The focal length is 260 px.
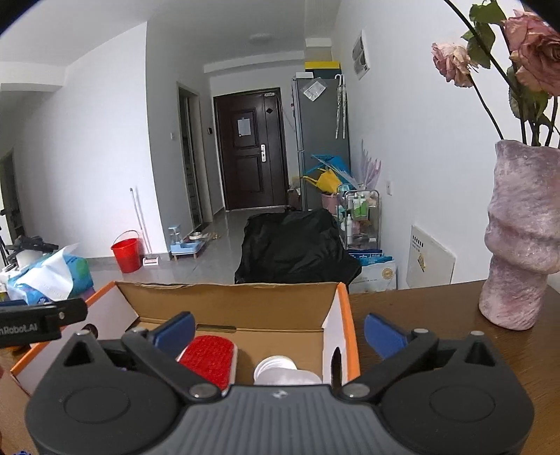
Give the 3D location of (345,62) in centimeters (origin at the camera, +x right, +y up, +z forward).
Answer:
(65.6, 194.6, 208.3)

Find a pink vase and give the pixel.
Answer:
[521, 237]

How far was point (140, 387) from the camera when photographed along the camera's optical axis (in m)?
0.051

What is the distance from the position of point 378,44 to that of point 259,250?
1.487 metres

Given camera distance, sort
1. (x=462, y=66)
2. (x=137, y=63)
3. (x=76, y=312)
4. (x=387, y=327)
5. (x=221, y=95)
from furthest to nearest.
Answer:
1. (x=221, y=95)
2. (x=137, y=63)
3. (x=462, y=66)
4. (x=76, y=312)
5. (x=387, y=327)

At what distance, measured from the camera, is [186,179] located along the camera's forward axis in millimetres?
3135

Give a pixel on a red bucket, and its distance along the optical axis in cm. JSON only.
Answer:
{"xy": [126, 250], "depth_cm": 234.5}

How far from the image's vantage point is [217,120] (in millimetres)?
4089

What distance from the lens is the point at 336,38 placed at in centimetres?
218.1

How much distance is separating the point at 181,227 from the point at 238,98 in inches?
102.22

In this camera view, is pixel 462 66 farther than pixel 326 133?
No

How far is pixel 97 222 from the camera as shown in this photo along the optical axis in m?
2.478

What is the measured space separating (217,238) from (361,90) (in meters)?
2.324

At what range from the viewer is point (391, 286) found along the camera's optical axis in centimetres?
142.3

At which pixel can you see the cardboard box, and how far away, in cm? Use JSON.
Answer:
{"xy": [231, 305], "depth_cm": 31.6}

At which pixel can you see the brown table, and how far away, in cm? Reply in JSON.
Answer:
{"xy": [437, 315], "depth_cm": 31.0}

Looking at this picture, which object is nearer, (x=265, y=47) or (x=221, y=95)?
(x=265, y=47)

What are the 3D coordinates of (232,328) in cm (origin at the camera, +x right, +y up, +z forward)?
(-6.4, -10.0, 33.1)

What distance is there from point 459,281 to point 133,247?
2730mm

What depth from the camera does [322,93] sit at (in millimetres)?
2357

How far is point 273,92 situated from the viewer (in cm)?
386.6
